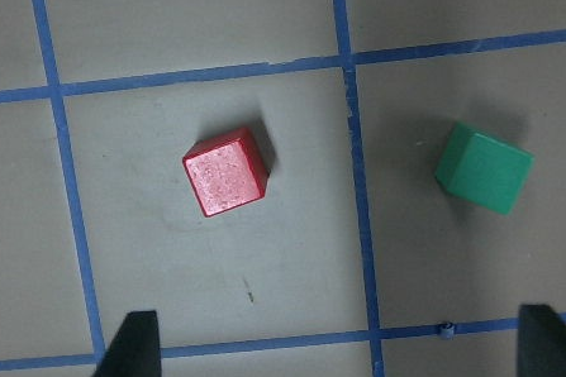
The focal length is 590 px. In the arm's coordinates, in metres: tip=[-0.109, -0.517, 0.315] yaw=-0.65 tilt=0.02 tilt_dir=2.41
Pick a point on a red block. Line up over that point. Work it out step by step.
Red block: pixel (227, 173)
Going straight down, the gripper lands at: (315, 136)
Offset right in the picture ≈ -0.066 m
Offset up in the picture ≈ -0.020 m
Picture right, in the arm's axes = (cos(yaw), sin(yaw)) = (cos(-0.65), sin(-0.65)) = (0.796, -0.605)
Picture up, in the arm's axes = (-sin(yaw), cos(yaw)) = (0.605, 0.796)
Move = offset right × picture right + offset up × picture up = -0.066 × (0.796, -0.605) + (-0.020) × (0.605, 0.796) = (-0.065, 0.024) m
Target = tip + move = (-0.109, -0.517) + (-0.065, 0.024) = (-0.174, -0.493) m
Distance to move = √((-0.065)² + 0.024²) = 0.069 m
Lined up to begin with (within 0.02 m)? 0.069 ≥ 0.02, so no
